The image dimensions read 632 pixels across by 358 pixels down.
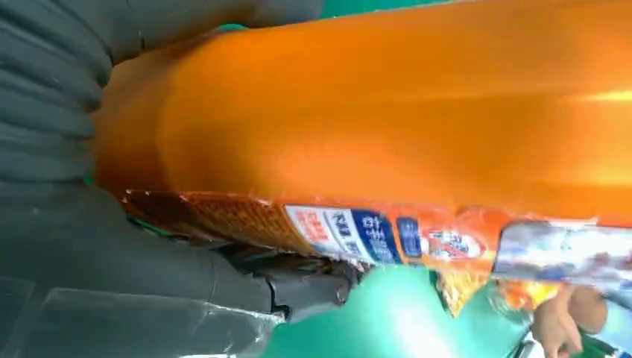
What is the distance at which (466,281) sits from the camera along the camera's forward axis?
44.9 centimetres

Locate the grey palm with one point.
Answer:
[89, 247]
